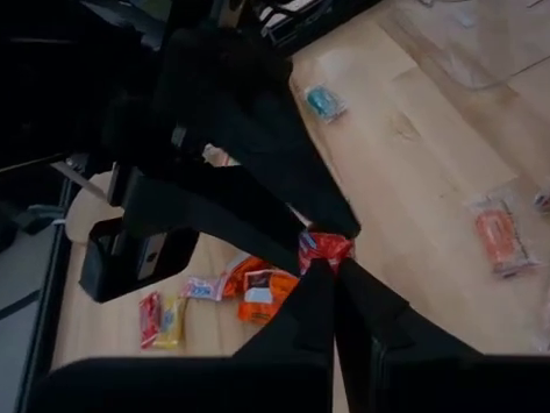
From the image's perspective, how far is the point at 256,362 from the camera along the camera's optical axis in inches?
1.38

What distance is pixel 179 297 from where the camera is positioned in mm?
399

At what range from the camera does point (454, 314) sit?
26.5 cm

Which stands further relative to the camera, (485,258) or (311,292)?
(485,258)

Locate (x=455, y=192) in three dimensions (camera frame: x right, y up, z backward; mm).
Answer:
(155, 12, -316)

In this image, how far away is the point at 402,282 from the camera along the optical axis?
0.296 meters

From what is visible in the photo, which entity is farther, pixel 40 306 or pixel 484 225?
pixel 40 306

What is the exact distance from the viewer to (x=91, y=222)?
1.646ft

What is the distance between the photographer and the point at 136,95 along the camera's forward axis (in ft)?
0.472

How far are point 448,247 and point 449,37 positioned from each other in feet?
0.871

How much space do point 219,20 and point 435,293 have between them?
0.243 meters

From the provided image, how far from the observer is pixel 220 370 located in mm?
35

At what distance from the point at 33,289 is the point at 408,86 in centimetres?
232.6

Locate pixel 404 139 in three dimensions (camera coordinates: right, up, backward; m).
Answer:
(0.130, 0.068, -0.374)

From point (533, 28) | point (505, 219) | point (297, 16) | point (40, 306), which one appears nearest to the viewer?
point (505, 219)

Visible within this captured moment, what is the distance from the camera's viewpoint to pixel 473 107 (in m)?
0.354

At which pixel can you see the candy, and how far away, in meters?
(325, 247), 0.112 meters

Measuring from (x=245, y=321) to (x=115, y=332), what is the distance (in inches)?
6.65
